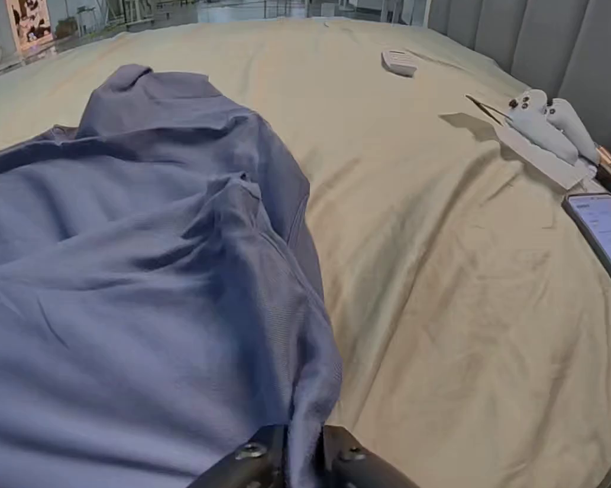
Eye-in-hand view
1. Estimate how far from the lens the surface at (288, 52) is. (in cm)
51.0
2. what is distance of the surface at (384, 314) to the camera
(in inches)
6.2
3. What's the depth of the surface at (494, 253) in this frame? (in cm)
19.8
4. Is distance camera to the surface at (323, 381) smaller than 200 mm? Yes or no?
yes
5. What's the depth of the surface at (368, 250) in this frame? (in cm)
19.1
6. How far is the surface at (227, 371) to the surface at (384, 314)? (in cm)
7.9
